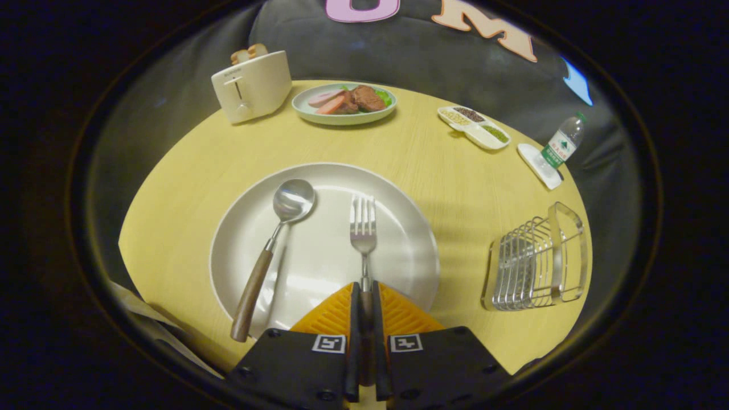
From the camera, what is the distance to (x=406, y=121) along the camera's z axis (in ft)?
1.055

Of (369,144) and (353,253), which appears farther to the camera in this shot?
(369,144)

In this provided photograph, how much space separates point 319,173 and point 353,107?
0.631ft

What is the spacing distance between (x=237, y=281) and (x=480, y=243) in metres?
0.282

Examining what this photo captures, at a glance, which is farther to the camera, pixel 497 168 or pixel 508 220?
pixel 497 168

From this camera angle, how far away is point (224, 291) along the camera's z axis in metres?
0.122

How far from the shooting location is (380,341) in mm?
68

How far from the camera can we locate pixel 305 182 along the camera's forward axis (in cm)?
20.1

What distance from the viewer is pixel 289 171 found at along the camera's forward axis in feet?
0.635

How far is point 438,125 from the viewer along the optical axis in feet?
1.061

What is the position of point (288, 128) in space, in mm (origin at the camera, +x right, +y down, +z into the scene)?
(-150, -182, 296)

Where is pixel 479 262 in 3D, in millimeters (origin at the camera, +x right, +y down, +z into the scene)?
(134, 70, 189)

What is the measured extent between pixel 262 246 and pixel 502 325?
309 millimetres

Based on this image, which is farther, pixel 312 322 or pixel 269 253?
pixel 269 253

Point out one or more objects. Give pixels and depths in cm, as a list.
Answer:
- plate (398, 199): 19.5 cm

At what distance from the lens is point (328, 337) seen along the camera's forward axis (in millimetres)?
65

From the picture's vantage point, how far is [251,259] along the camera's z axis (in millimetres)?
162

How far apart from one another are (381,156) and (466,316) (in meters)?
0.268
